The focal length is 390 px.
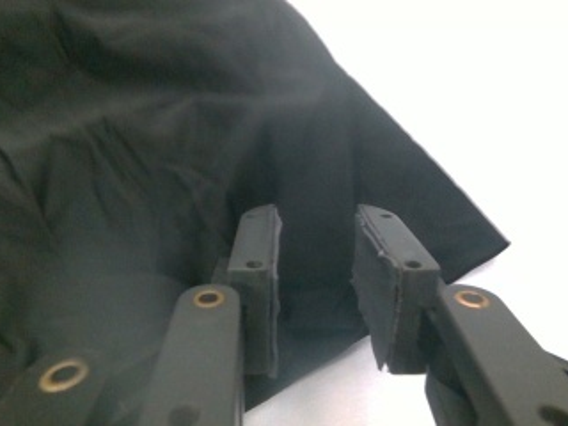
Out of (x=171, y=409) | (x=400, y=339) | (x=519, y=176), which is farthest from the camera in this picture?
(x=519, y=176)

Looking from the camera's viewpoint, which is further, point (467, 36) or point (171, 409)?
point (467, 36)

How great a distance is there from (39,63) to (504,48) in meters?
0.225

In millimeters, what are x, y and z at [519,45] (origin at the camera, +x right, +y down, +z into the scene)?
(118, -84, 193)

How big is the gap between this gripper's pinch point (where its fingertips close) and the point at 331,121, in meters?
0.073

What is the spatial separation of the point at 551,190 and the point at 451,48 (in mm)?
84

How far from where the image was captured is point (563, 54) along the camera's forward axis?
0.190 meters

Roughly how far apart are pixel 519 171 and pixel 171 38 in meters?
0.164

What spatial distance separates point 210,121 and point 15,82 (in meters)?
0.093

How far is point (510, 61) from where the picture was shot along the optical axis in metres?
0.188

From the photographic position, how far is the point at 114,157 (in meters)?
0.161

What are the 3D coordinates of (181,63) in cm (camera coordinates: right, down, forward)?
(-4.7, -6.9, 17.5)

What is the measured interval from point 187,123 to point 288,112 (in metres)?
0.044

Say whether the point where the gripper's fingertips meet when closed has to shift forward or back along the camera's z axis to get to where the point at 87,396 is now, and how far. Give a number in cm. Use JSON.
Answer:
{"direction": "back", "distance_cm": 6.1}

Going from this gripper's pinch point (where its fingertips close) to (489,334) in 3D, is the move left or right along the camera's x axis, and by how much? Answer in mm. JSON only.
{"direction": "right", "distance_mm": 23}

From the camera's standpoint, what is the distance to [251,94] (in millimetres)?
173

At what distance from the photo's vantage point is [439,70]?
18.5cm

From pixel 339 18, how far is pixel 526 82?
9.6 centimetres

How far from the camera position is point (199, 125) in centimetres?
16.8

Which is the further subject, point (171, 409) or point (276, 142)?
point (276, 142)

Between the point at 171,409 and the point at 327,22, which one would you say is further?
the point at 327,22

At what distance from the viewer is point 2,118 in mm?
169

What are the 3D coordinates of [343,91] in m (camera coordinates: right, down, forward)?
(0.027, -0.054, 0.172)

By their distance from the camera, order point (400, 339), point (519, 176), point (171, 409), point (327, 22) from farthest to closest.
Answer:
point (327, 22)
point (519, 176)
point (400, 339)
point (171, 409)

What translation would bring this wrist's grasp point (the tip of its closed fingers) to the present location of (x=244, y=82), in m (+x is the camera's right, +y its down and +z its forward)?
(-0.026, -0.066, 0.062)

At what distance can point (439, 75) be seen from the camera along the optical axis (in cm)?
18.4

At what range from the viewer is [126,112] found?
0.167 metres
